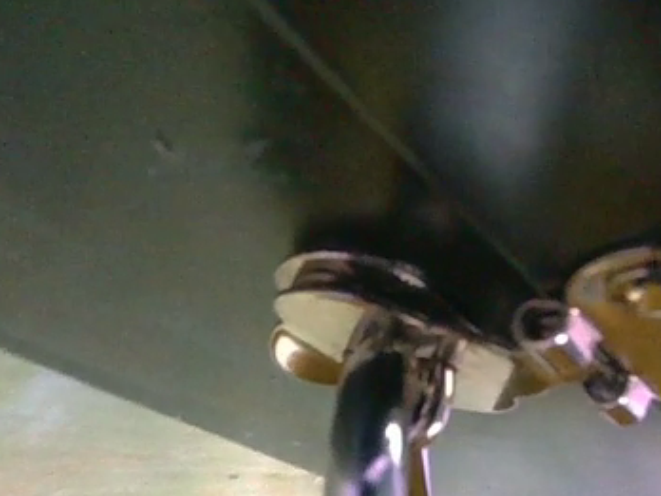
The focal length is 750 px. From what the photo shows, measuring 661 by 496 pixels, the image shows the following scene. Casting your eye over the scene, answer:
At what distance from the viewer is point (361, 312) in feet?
0.222

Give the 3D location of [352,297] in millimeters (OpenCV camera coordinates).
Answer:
(2, 4, 67)

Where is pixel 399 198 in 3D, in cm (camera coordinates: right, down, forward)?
(0.6, -0.4, 6.1)

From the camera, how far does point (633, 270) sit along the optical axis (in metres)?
0.060

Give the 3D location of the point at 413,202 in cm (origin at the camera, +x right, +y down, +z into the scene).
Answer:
(0.7, -0.4, 6.1)

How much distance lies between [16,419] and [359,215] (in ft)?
0.222

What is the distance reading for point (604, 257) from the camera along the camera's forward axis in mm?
60

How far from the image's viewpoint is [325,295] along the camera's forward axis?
0.069 m

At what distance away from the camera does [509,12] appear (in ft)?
0.147

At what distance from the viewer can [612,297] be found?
0.063 m

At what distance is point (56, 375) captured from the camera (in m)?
0.111

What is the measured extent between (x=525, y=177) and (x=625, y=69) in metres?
0.012

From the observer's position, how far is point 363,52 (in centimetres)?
5.0

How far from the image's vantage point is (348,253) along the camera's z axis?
0.224ft

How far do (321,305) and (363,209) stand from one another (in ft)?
0.037
